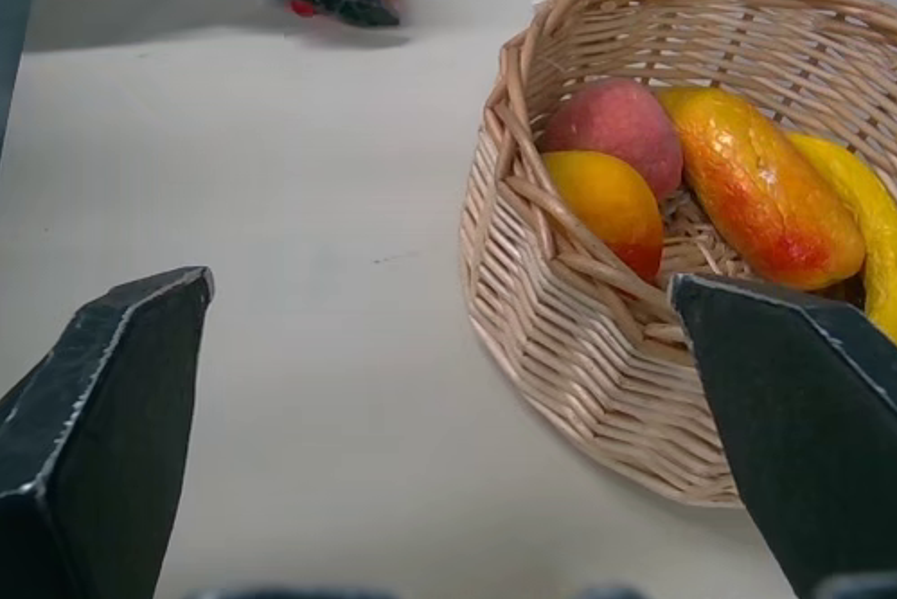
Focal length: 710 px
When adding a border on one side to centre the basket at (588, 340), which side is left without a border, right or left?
left
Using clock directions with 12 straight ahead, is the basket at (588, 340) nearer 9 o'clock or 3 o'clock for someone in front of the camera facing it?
9 o'clock
